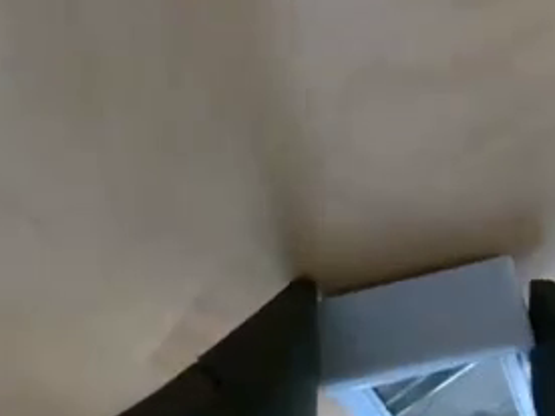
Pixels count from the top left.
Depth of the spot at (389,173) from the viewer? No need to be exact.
4 inches
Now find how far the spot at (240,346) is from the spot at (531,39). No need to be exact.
2 inches
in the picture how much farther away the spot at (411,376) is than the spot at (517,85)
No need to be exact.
1 inch
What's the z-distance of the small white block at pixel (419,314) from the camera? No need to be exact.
4 inches
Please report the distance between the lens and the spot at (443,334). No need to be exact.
4 inches
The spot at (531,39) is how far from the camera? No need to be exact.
3 inches
